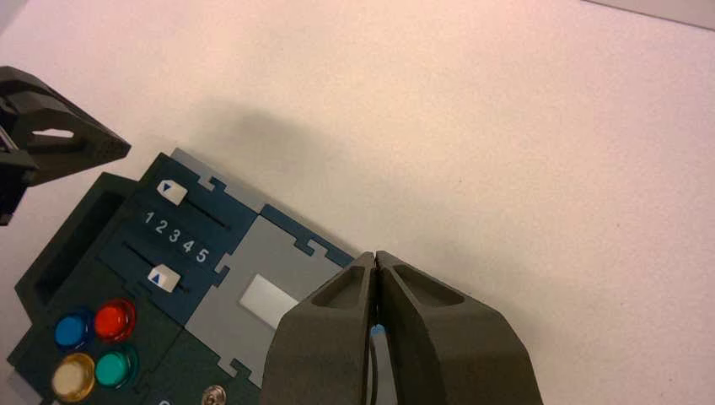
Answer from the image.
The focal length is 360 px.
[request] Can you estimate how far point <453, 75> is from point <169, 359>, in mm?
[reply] 365 millimetres.
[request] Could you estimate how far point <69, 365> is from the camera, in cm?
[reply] 25.9 centimetres.
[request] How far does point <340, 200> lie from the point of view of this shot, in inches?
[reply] 14.2 inches.
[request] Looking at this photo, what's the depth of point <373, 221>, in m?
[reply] 0.348 metres.
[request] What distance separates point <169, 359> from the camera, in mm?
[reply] 257 millimetres.
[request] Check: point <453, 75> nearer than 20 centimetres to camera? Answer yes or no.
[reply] No.
